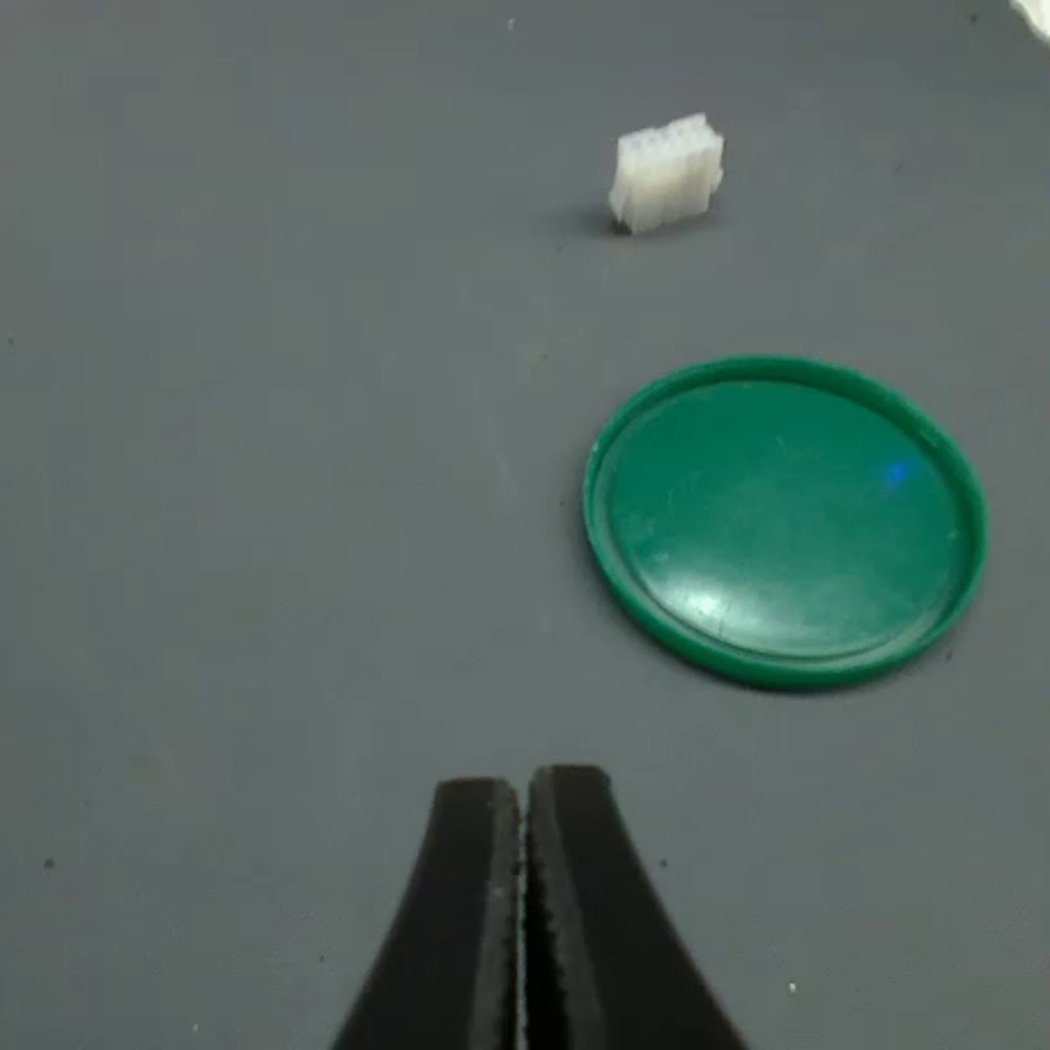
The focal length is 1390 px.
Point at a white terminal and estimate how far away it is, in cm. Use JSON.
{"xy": [667, 175], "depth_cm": 35.6}
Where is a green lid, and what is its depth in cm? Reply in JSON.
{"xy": [782, 520], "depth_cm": 30.4}
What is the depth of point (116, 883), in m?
0.263
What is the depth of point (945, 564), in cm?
29.6
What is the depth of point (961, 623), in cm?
29.1
